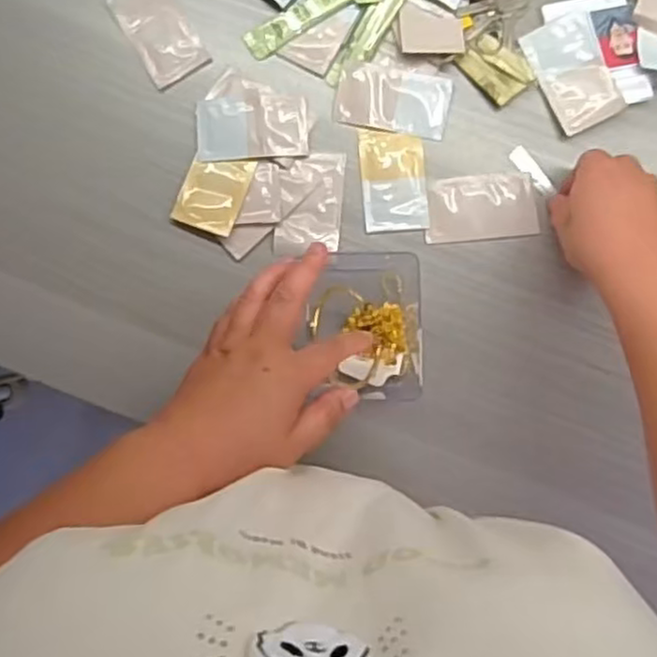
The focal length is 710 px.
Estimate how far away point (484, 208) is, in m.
0.55
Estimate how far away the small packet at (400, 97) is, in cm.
56.5
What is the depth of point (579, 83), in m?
0.55
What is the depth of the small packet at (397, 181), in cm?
55.5
